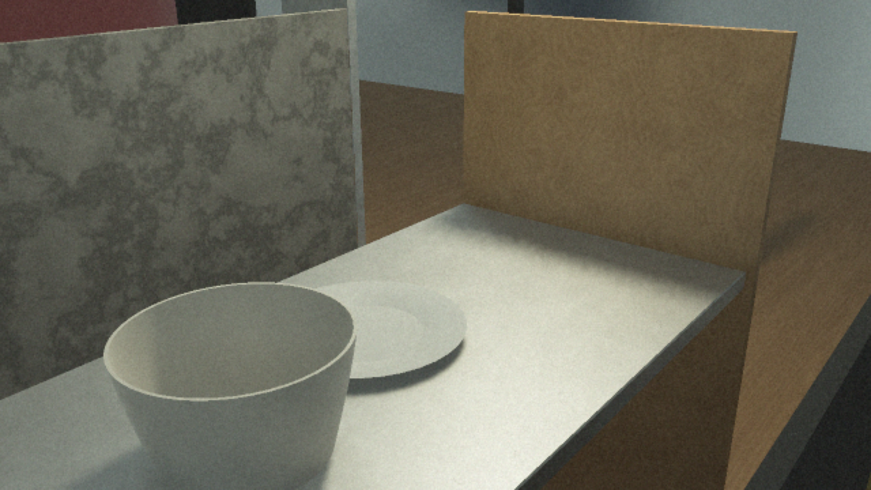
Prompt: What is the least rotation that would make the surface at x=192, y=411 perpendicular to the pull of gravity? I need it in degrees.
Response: 81

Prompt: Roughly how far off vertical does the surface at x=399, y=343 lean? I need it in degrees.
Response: 90

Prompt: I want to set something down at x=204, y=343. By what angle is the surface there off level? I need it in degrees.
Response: 77

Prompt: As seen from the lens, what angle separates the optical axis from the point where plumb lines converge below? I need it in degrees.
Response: 68

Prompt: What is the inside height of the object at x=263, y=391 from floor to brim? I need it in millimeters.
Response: 122

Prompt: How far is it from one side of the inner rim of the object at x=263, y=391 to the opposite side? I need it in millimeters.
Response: 221

